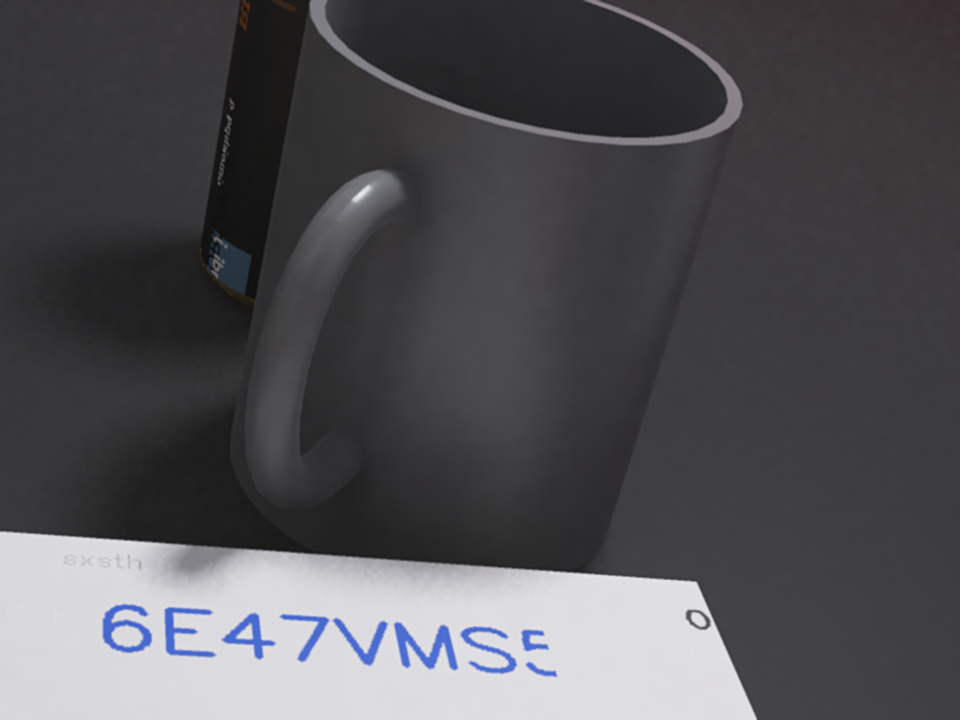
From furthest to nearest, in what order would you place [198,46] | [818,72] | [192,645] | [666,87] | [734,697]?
[818,72] → [198,46] → [666,87] → [734,697] → [192,645]

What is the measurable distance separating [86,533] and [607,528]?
115mm

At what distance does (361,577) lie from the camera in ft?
1.075

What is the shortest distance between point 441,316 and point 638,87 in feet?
0.284

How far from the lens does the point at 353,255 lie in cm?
31.4

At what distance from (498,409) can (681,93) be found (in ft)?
0.281

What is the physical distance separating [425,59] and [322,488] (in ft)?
0.354

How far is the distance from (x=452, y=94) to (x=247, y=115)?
57 mm

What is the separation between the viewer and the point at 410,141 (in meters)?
0.327

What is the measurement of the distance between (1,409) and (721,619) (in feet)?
0.540

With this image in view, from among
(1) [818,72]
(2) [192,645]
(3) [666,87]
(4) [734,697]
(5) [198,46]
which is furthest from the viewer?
(1) [818,72]

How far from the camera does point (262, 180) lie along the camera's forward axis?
0.436m

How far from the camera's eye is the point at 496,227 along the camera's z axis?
33.0 cm

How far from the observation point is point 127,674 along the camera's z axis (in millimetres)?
291

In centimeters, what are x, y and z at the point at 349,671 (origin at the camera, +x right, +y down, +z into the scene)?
(-2.2, 5.3, 30.4)

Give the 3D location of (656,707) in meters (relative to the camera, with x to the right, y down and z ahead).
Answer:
(0.031, 0.061, 0.314)

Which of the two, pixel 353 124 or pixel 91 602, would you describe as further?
pixel 353 124

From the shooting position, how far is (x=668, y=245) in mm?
347

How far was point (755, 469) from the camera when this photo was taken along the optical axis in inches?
17.45

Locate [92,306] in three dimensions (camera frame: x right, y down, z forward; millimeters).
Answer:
(-96, -13, 440)

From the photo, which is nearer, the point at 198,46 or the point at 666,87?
the point at 666,87

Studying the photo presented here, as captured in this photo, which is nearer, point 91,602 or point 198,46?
point 91,602

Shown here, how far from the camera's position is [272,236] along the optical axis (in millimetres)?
368
